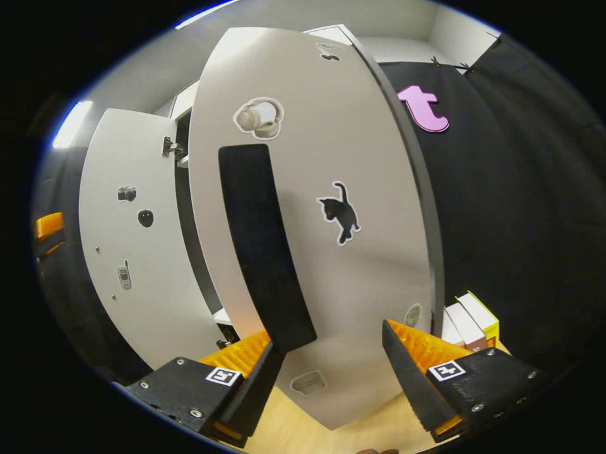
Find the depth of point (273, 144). 14.8 centimetres.
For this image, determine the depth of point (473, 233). 53.2 centimetres.
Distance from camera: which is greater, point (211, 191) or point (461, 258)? Point (461, 258).
